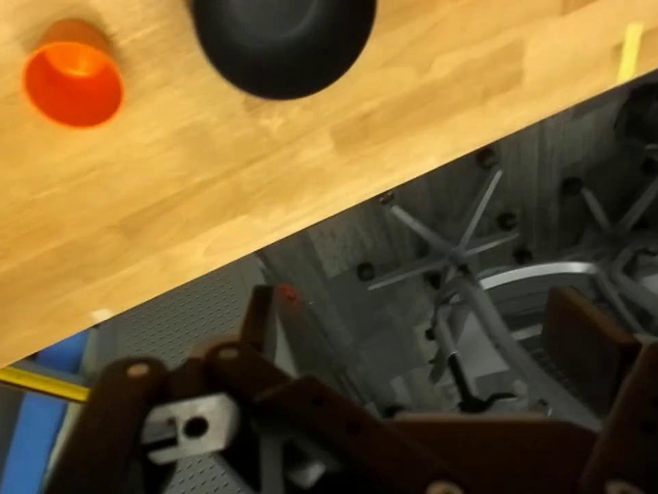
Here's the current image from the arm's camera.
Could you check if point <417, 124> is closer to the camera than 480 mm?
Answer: no
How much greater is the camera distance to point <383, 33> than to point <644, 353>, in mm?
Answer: 446 mm
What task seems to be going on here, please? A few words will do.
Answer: Possibly moving tableware on a table
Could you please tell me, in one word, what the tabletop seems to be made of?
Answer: Wood
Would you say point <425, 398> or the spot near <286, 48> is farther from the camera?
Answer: point <425, 398>
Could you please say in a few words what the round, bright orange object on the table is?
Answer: An orange cup
